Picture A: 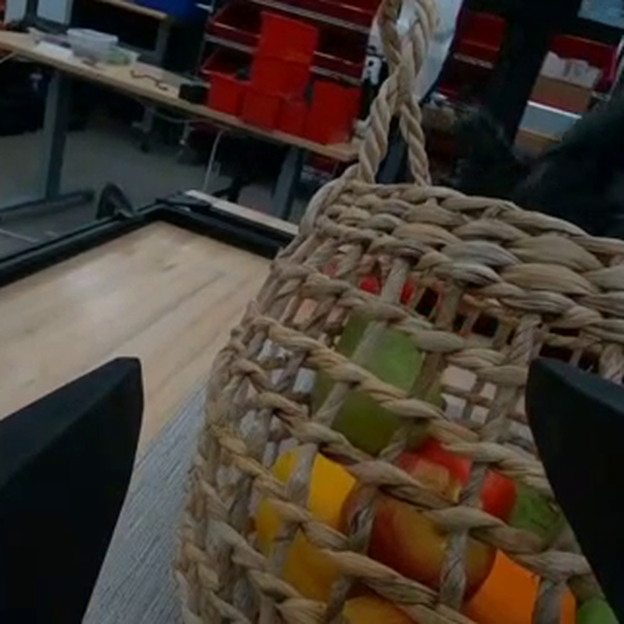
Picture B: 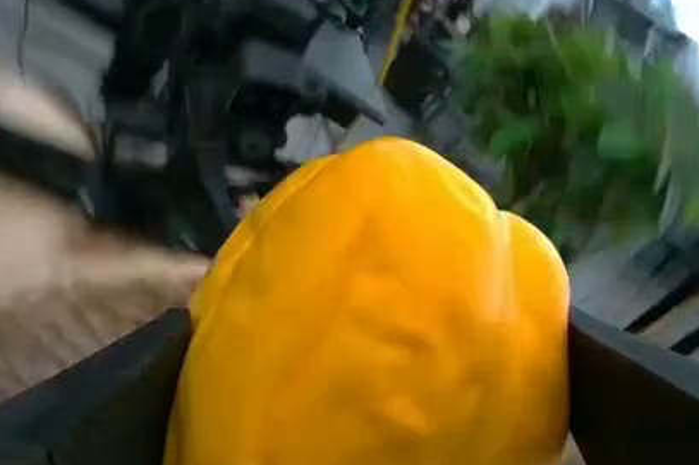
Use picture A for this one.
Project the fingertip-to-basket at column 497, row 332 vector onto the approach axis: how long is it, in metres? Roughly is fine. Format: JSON {"value_m": 0.07}
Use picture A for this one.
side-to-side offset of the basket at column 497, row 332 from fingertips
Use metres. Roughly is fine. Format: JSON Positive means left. {"left_m": -0.05}
